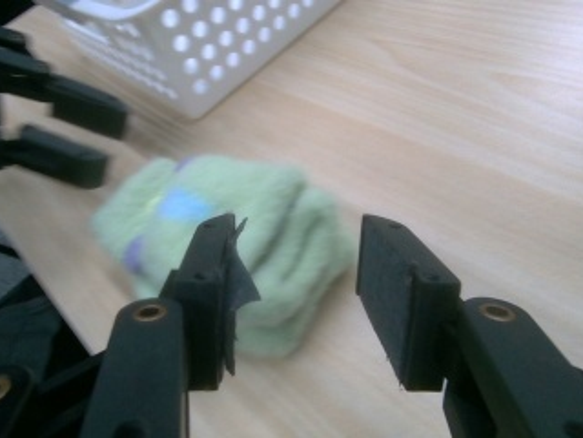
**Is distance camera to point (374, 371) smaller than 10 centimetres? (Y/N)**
N

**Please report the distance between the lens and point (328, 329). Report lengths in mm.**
~170 millimetres

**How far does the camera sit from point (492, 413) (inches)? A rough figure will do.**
~2 inches

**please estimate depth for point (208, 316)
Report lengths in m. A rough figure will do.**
~0.07 metres

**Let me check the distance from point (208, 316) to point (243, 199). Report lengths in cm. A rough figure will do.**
~9 centimetres

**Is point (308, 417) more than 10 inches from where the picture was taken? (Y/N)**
N

